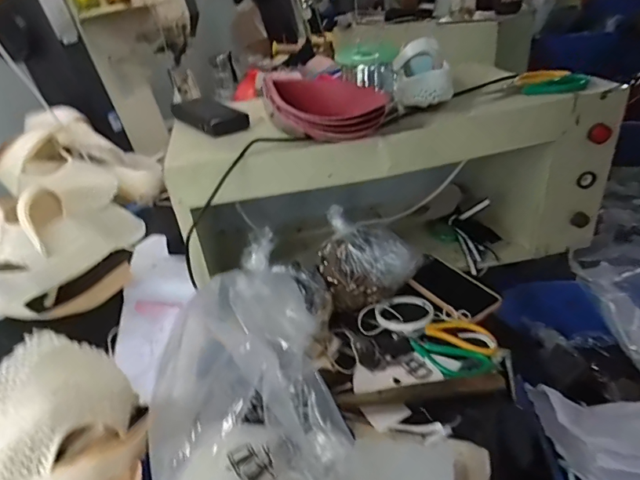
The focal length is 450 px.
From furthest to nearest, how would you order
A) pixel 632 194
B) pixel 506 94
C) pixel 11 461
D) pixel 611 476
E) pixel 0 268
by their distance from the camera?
1. pixel 632 194
2. pixel 506 94
3. pixel 0 268
4. pixel 611 476
5. pixel 11 461

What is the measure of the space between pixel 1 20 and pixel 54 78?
138 millimetres

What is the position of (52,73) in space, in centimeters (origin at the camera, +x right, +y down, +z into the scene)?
(-61.4, -38.2, 103.2)

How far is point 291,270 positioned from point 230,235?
12.60 inches

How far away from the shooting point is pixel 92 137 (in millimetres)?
960

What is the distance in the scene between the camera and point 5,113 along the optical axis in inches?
85.89

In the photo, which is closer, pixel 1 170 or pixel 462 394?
pixel 462 394

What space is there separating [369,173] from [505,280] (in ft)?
1.170

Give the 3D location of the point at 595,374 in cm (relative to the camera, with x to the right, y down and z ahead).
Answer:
(46.8, 22.9, 76.4)

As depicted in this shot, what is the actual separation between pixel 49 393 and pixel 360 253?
43.9 centimetres

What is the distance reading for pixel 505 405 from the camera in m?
0.552

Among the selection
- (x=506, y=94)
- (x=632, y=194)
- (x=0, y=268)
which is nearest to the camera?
(x=0, y=268)

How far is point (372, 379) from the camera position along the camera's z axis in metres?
0.601

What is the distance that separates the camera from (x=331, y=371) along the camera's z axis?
23.34 inches

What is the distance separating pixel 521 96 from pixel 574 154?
124mm

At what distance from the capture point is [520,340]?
2.685 feet

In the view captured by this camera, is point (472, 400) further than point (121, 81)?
No

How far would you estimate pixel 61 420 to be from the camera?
434 millimetres

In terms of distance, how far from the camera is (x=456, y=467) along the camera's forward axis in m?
0.451

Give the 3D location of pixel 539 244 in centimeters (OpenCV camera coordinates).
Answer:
(39.8, 0.8, 82.3)

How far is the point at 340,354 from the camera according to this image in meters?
0.634

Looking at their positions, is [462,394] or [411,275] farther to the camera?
[411,275]

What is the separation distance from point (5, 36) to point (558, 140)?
1.120 metres
